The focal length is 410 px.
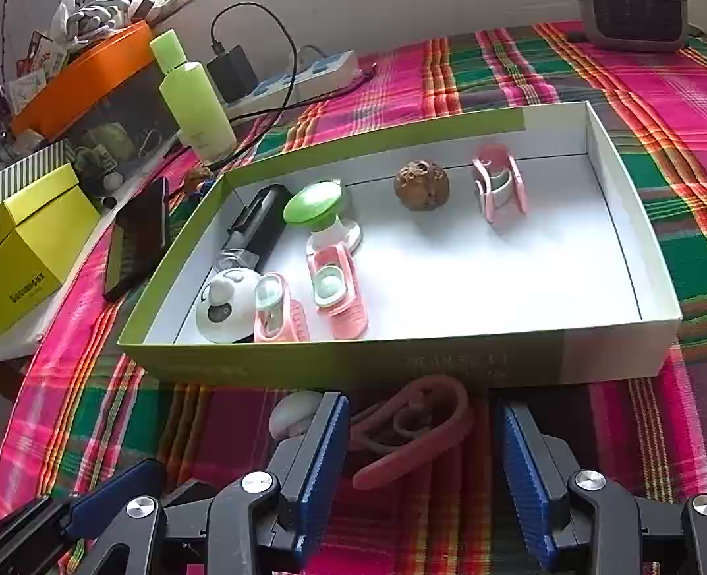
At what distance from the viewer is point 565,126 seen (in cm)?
19.0

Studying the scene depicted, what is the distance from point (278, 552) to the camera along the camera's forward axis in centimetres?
6.6

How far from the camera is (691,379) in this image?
10.4 cm

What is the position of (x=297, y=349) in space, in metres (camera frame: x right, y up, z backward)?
(-0.020, -0.021, -0.140)

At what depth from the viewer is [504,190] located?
0.610 feet

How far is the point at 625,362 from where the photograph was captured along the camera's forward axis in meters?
0.107

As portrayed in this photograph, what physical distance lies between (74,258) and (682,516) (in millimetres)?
579

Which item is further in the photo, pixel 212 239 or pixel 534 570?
pixel 212 239

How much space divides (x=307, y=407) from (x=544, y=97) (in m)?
0.273

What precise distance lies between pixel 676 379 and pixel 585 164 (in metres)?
0.135

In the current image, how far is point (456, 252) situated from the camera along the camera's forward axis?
0.187 meters

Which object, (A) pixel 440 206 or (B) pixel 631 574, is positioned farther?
(A) pixel 440 206

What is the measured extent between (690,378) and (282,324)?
0.164m

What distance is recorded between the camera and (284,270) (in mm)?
227

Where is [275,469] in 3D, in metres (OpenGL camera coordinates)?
(-0.019, -0.042, -0.087)

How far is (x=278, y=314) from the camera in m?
0.175

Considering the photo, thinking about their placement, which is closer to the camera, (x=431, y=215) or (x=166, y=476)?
(x=166, y=476)

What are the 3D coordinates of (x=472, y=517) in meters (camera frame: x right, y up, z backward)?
(0.036, -0.074, -0.111)

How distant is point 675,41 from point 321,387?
442mm

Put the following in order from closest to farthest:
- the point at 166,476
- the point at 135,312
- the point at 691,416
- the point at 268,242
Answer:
the point at 691,416 → the point at 166,476 → the point at 135,312 → the point at 268,242

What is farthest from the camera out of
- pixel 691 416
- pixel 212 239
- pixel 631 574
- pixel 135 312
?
pixel 212 239

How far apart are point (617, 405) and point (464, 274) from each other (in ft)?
0.288

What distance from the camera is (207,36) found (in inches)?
22.10
